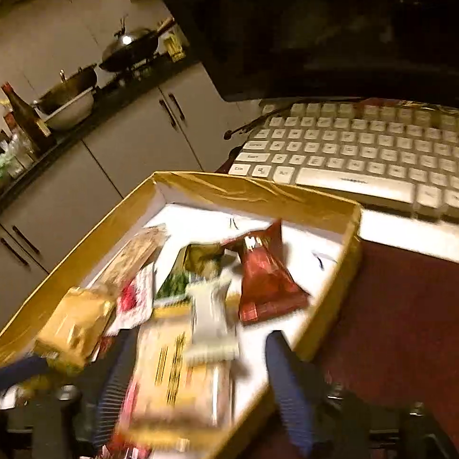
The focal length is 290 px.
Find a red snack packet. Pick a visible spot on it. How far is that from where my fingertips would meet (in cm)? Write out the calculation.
Where the fingertips would meet: at (199, 339), depth ≈ 12.9 cm
Red snack packet: at (270, 292), depth ≈ 18.4 cm
Ahead = object depth − fingertip depth = 18.4 − 12.9 = 5.5 cm
Right of the fingertips ≈ 4.6 cm
Down from the fingertips ≈ -1.5 cm
Total distance = √(ahead² + right² + down²) = √(5.5² + 4.6² + (-1.5)²) = 7.3 cm
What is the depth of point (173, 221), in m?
0.313
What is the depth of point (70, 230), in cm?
93.7
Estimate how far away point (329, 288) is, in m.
0.149
